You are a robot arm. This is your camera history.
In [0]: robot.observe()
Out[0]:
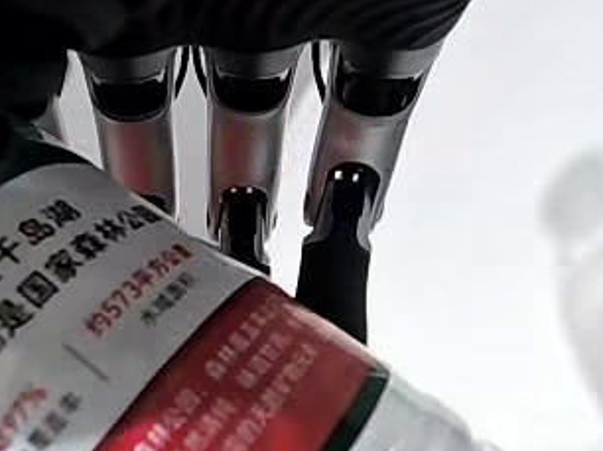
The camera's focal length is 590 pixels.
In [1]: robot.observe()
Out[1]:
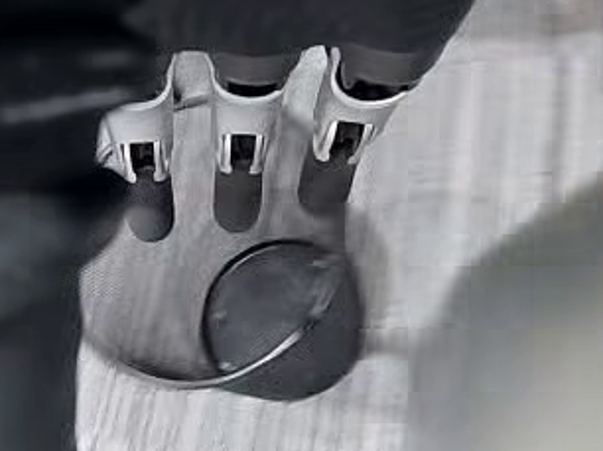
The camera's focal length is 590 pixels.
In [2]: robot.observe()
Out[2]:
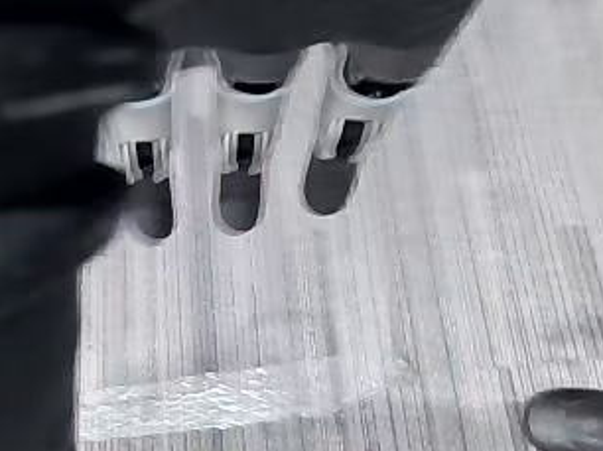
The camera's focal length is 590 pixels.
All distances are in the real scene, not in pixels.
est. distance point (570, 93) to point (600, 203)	0.124 meters
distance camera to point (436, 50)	0.110 meters
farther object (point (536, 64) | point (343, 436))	point (536, 64)
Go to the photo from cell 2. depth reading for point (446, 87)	0.690 meters
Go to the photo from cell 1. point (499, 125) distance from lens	0.641 meters
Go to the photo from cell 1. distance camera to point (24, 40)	0.045 meters
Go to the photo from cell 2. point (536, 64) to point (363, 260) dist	0.280 meters
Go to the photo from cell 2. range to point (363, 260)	0.629 meters
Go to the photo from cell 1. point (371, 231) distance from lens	0.636 meters
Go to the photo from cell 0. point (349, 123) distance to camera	0.129 meters
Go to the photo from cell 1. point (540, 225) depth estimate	0.149 meters
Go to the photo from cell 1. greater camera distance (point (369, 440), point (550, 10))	point (550, 10)
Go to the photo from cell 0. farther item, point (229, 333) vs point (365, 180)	point (365, 180)
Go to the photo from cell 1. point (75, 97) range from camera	0.050 meters
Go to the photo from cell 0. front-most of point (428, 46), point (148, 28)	point (148, 28)
